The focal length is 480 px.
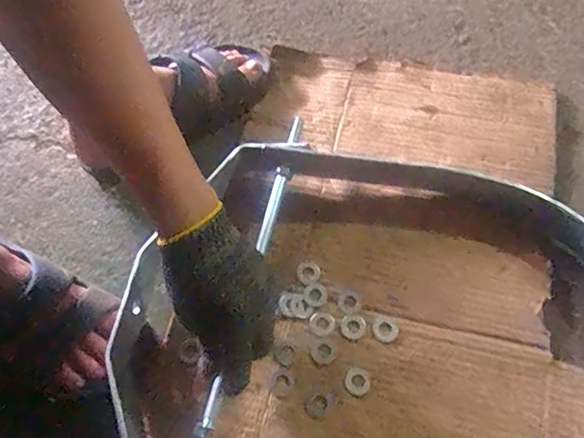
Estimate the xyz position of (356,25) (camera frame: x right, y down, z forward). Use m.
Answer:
(0.092, -0.278, 0.689)

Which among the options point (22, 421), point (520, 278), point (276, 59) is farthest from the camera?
point (276, 59)

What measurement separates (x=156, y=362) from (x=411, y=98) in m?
0.433

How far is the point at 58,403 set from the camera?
459 mm

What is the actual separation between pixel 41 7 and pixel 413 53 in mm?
480

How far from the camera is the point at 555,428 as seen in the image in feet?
1.436

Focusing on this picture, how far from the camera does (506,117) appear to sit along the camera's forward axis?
23.37 inches

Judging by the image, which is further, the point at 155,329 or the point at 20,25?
the point at 155,329

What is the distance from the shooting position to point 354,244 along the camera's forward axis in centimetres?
52.7

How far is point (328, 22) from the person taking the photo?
696mm

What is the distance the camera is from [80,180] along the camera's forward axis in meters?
0.605

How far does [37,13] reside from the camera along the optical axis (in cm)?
32.9

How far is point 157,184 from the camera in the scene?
392mm

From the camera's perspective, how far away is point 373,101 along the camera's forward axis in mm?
612

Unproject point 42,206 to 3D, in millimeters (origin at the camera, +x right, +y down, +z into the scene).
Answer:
(-309, -15, 595)

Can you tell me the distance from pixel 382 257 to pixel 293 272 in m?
0.097

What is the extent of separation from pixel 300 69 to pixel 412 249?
0.288m

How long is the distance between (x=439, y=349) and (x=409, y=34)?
43.4 centimetres

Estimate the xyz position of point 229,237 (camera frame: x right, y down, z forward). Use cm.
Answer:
(-5.8, 1.7, 45.0)

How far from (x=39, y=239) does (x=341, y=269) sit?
14.21 inches

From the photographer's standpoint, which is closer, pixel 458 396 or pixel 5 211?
pixel 458 396

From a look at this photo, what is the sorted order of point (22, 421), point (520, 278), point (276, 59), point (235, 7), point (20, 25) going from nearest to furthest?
point (20, 25)
point (22, 421)
point (520, 278)
point (276, 59)
point (235, 7)

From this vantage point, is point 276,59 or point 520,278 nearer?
point 520,278
